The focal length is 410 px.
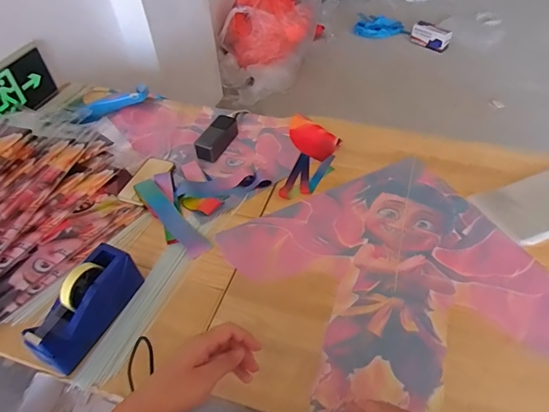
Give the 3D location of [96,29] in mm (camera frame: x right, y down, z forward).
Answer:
(-559, -554, 1286)

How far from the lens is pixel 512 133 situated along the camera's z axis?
1.802m

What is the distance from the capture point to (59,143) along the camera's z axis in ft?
3.090

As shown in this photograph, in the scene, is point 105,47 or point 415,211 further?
point 105,47

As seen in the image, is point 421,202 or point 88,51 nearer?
point 421,202

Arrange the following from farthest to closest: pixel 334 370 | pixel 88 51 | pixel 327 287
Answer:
pixel 88 51, pixel 327 287, pixel 334 370

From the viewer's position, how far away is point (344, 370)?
663 mm

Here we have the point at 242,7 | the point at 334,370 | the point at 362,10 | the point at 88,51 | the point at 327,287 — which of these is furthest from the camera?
the point at 362,10

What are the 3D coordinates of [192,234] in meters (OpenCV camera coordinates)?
(-0.170, 0.058, 0.852)

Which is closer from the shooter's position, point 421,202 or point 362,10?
point 421,202

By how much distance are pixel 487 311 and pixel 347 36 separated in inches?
81.20

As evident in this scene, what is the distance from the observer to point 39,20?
1.077 meters

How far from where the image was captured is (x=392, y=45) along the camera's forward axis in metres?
2.309

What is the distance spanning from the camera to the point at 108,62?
1388mm

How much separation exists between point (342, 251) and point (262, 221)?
0.593 ft

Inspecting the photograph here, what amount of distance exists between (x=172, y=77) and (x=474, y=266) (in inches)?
52.41

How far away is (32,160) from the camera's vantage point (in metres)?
0.898

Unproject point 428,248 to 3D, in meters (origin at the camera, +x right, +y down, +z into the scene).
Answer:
(0.308, 0.084, 0.817)

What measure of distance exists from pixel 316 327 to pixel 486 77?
1856mm

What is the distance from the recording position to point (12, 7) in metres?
0.974

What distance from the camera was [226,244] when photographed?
836mm

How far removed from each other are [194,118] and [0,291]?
0.624 metres

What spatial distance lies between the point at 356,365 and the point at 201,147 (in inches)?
23.25
